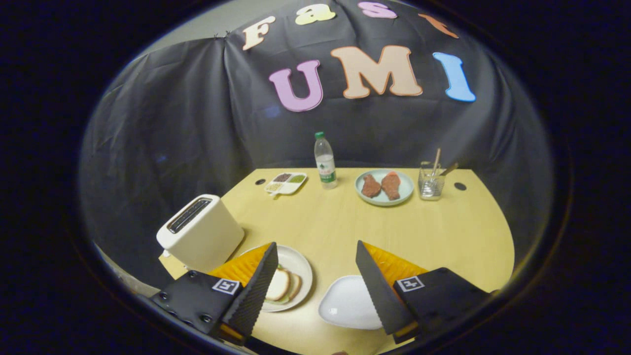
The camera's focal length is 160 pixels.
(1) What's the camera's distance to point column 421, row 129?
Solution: 58.5 cm
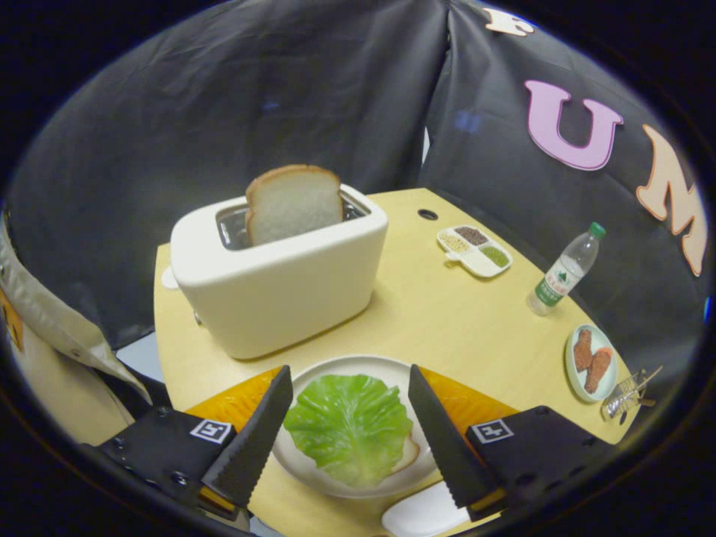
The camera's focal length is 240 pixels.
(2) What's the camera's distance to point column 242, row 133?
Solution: 50.9 cm
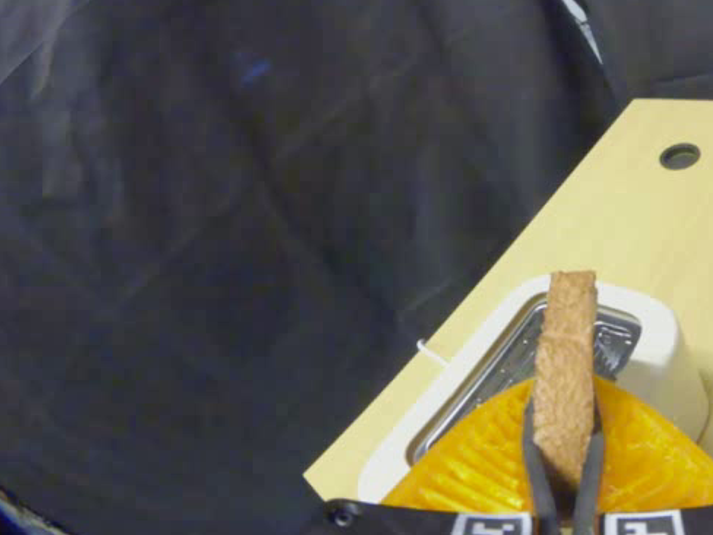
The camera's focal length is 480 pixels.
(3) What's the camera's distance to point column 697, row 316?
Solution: 34.0 cm
